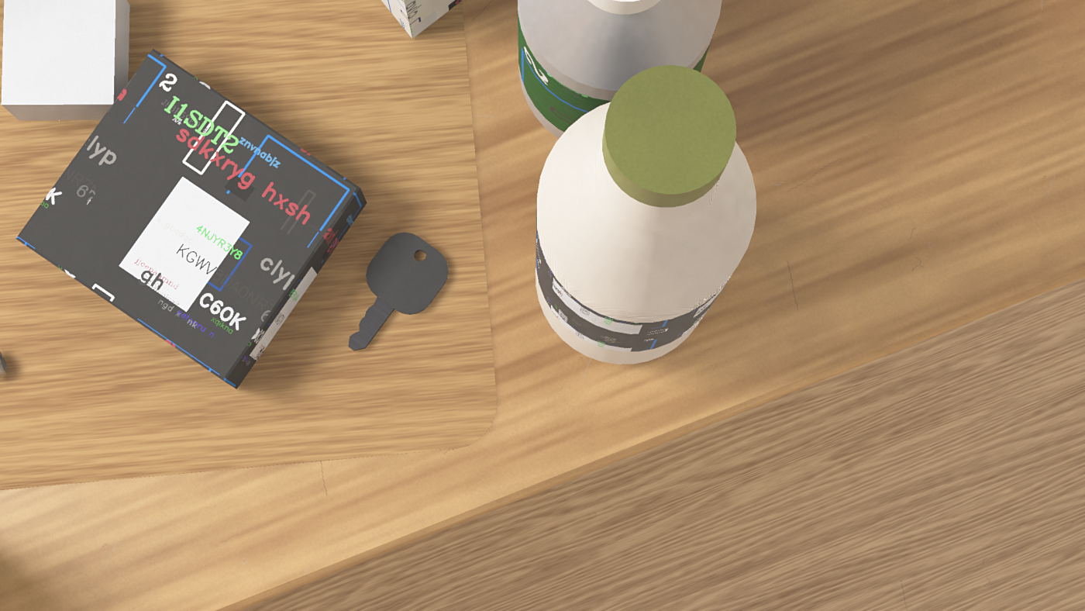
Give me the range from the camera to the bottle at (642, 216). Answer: About 49.2 centimetres
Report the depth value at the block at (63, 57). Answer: About 67.4 centimetres
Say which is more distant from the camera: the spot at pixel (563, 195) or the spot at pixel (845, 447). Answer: The spot at pixel (845, 447)
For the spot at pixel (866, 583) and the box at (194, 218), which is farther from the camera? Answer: The spot at pixel (866, 583)
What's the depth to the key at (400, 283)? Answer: About 68.5 centimetres
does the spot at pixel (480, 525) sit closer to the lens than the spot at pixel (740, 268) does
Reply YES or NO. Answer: NO
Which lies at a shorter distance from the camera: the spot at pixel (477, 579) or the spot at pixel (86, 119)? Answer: The spot at pixel (86, 119)
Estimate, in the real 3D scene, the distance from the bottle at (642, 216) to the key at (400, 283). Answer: About 20.7 centimetres
